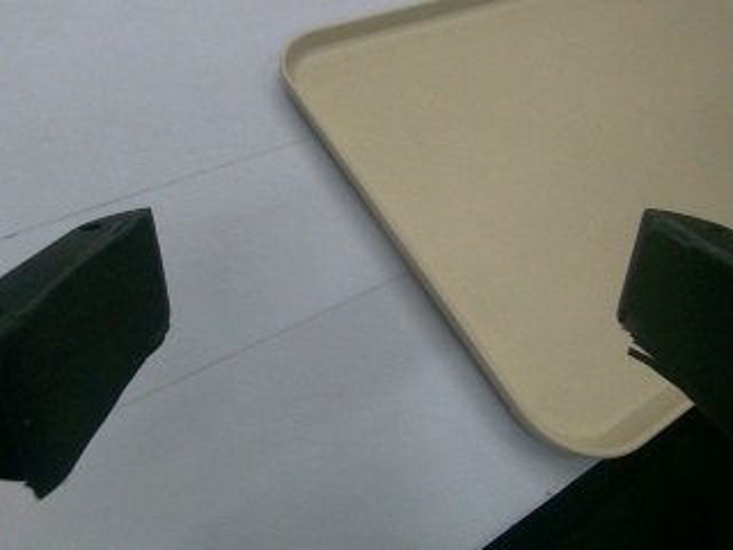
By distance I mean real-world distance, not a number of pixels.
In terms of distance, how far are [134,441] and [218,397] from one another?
0.034 metres

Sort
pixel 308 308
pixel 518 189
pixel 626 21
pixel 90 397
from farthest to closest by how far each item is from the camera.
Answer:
pixel 626 21 > pixel 518 189 > pixel 308 308 > pixel 90 397

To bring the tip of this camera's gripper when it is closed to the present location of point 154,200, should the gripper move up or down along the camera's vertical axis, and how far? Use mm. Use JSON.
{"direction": "up", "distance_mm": 31}

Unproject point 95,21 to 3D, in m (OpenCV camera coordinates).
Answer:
(-0.157, -0.146, 0.283)

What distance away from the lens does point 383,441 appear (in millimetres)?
195

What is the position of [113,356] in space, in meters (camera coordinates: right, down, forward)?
(-0.039, 0.012, 0.075)

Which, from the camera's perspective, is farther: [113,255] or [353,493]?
[353,493]

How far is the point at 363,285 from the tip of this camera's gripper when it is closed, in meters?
0.119

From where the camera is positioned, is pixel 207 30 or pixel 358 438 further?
pixel 207 30

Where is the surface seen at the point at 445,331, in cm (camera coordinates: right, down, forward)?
(3.5, 2.5, 22.1)

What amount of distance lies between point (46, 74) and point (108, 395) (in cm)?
25.9

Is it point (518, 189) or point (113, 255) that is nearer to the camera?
point (113, 255)

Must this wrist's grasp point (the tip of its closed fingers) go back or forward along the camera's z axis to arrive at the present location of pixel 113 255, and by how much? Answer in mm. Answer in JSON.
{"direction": "back", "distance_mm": 33}

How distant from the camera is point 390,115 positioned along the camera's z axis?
0.900 ft

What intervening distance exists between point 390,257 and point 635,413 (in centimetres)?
12.5

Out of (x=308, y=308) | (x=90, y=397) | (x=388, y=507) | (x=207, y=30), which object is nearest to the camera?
(x=90, y=397)

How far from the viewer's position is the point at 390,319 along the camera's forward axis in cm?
22.0

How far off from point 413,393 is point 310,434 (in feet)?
0.148

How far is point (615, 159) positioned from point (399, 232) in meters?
0.141

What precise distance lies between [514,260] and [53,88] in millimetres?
252

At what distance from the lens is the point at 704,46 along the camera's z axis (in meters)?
0.346

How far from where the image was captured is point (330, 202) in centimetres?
24.5

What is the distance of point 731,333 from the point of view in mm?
72

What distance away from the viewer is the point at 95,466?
0.582ft

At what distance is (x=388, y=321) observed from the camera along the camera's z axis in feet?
0.720

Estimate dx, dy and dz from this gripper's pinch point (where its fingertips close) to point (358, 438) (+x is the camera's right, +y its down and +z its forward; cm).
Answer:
(-0.6, 6.9, 8.6)

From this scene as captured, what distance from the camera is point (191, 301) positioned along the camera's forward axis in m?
0.211
